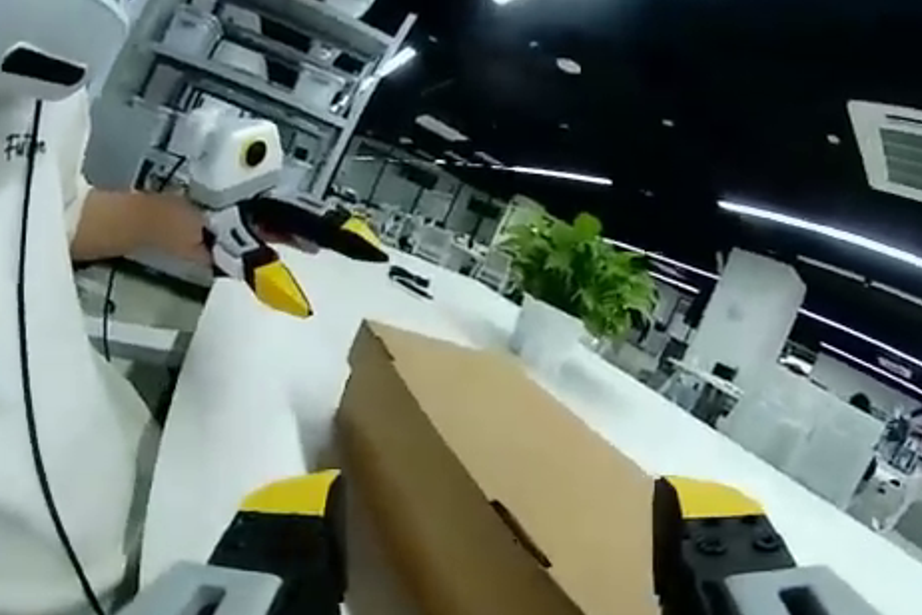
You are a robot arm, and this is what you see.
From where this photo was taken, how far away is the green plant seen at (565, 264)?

Around 0.82 meters.

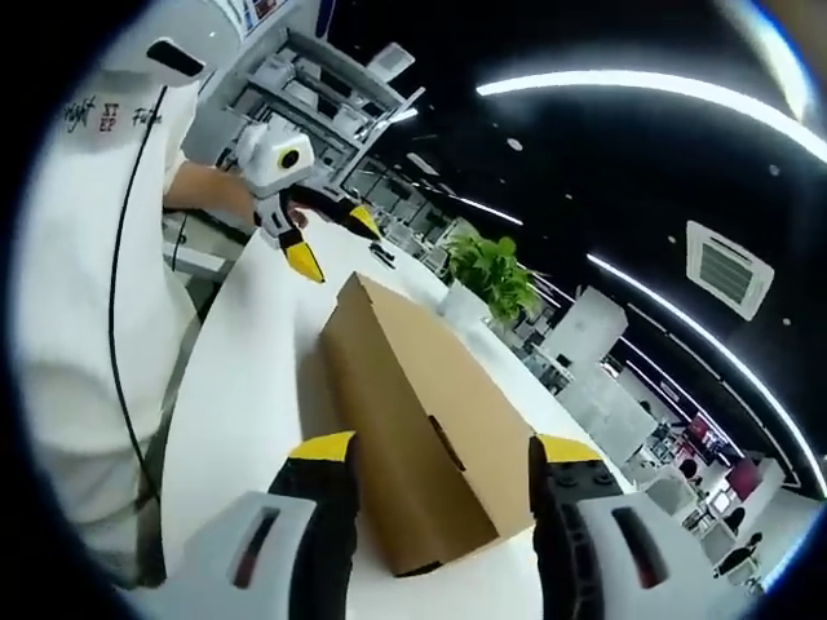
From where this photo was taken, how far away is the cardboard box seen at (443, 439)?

Around 0.14 meters.

